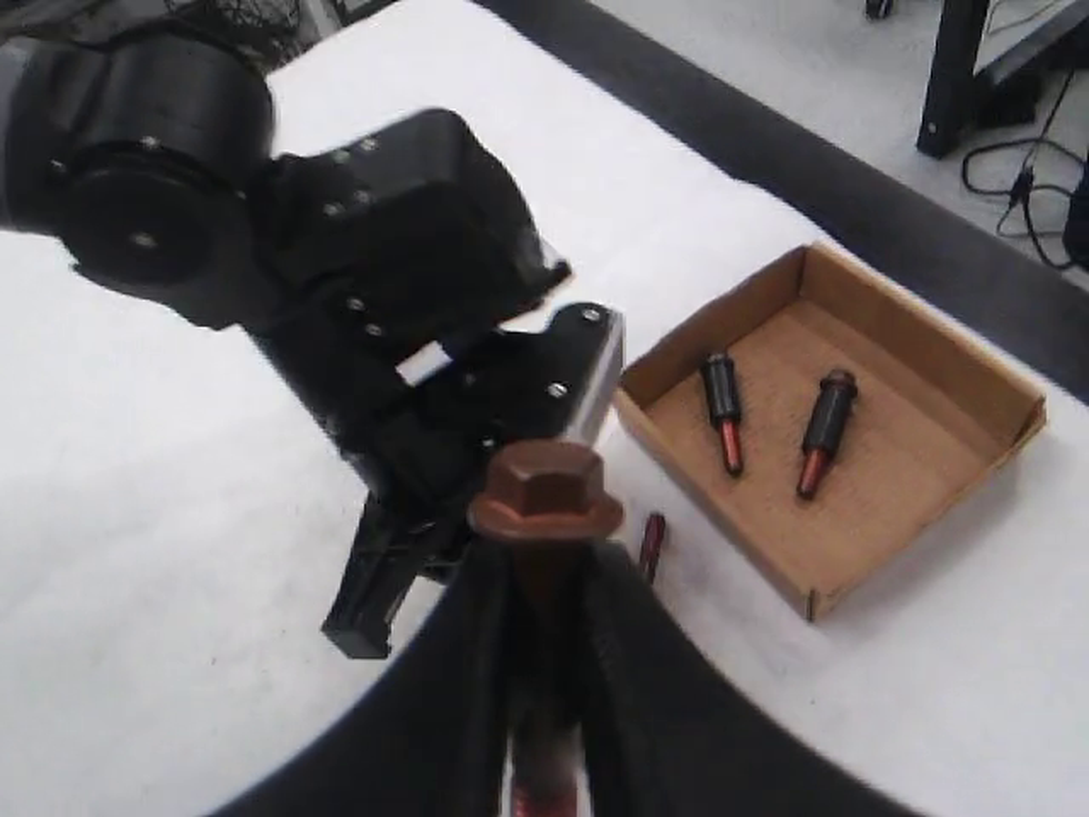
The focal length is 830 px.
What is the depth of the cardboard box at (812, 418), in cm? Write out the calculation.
True size ≈ 16.3 cm
Edge pixels: (709, 518), (927, 310)
Size in the image = √((927 - 709)² + (518 - 310)²) = 301 px
Depth = focal length · true size / size in the image = 830 · 16.3 / 301 = 44.9 cm
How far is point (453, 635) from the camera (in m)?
0.088
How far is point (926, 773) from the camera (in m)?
0.362
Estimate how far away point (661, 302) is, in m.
0.539
